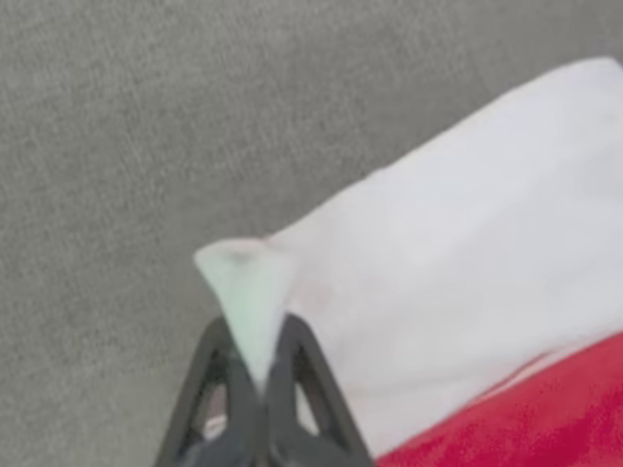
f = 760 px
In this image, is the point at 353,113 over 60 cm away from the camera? No.
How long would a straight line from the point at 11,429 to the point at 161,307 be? ~5.9 cm.
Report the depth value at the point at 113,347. ~23.1 cm.
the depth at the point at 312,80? ~24.2 cm.
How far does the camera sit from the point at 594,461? ~21.6 cm.
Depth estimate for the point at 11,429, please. ~22.8 cm.
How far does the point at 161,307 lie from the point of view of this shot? ~23.2 cm.
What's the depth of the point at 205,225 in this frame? ~23.5 cm.
